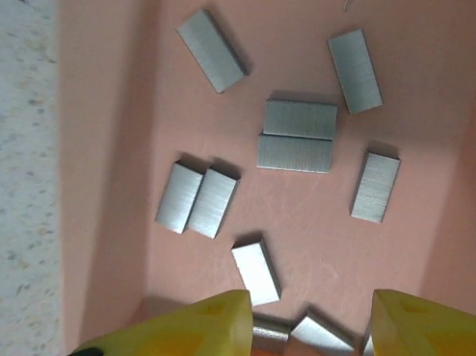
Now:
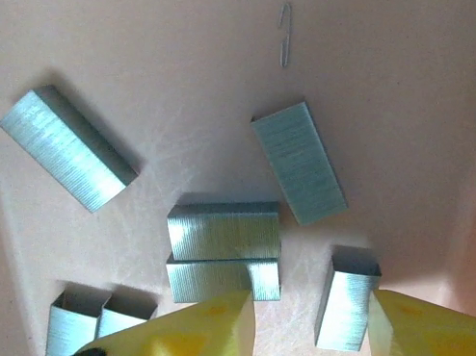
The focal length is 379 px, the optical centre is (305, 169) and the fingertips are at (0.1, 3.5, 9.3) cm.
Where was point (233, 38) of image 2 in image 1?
out of view
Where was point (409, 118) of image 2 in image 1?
[428, 47]
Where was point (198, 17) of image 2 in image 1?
out of view
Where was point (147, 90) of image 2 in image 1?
[264, 19]
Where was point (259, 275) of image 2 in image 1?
[318, 152]
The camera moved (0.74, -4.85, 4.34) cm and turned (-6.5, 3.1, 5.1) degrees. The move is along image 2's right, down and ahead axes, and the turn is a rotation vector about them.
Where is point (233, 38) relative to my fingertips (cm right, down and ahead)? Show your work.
Same point in image 1: out of view, so can't triangulate
Estimated depth ≈ 7.7 cm
Right of the camera = (x - centre x) * depth / focal length = (233 - 305) * 7.7 / 379 = -1.5 cm
Down from the camera = (y - centre y) * depth / focal length = (38 - 169) * 7.7 / 379 = -2.7 cm
Offset = (right, down, depth) - fingertips = (-1.5, -2.7, 7.7) - (0.1, 3.5, 9.3) = (-1.6, -6.2, -1.6) cm
Would the fingertips close on that exact spot? no
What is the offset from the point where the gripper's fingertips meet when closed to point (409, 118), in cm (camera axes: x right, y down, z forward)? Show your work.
Same point in image 1: (428, 47)
Lens distortion: small
With the camera's turn undone = (428, 47) rotated by (6.5, -3.1, -5.1) degrees = (397, -10)
Shift in y = -10 - 118 = -128 px
Pixels from centre = -10 - 169 = -179 px
Depth = (focal length * move down - pixels from centre * move ahead) / shift = (379 * (-4.85) - (-179) * 4.34) / (-128) = (-1838.15 - (-776.86)) / (-128) = -1061.29 / (-128) = 8.3 cm
Right of the camera = (x - centre x) * depth / focal length = (409 - 305) * 8.3 / 379 = 2.3 cm
Down from the camera = (y - centre y) * depth / focal length = (118 - 169) * 8.3 / 379 = -1.1 cm
Offset = (right, down, depth) - fingertips = (2.3, -1.1, 8.3) - (0.1, 3.5, 9.3) = (2.2, -4.6, -1.0) cm
Would the fingertips close on that exact spot? no
